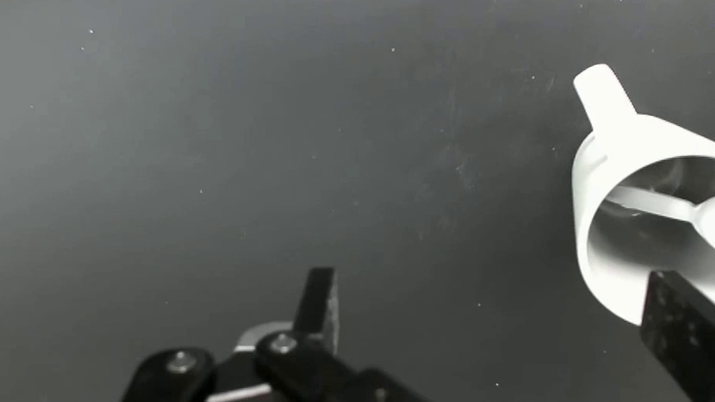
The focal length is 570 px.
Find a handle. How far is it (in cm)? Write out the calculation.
Pixel: (603, 95)
Edges: (587, 68), (622, 139)
Span in pixels = √((622 − 587)² + (139 − 68)²) = 79 px
Actual span ≈ 3.6 cm
Depth = focal length × actual span / span in pixels = 570 × 3.6 / 79 = 26.0 cm
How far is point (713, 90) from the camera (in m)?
0.34
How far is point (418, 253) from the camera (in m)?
0.42
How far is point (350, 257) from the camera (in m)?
0.43
